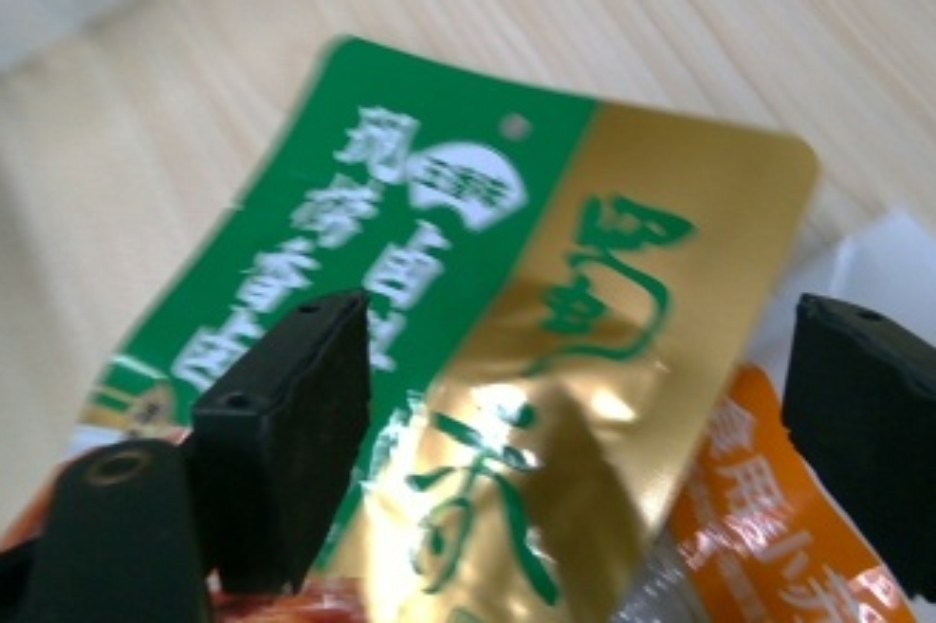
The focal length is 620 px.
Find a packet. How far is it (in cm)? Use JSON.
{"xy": [556, 229], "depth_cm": 15.5}
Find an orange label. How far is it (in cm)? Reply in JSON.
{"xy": [783, 564], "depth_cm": 13.5}
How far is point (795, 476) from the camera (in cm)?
14.4
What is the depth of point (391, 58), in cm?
20.1
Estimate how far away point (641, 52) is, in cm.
20.5
